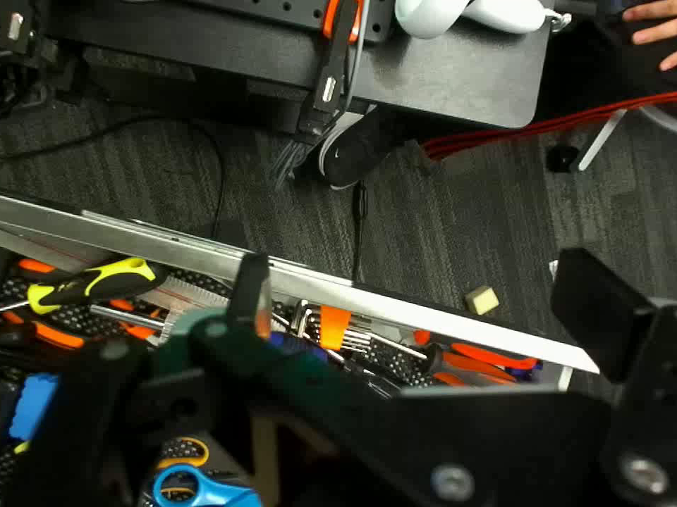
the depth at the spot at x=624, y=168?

1.482 m

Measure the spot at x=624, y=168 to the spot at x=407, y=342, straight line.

1.314 m

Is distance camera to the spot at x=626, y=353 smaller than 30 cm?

yep

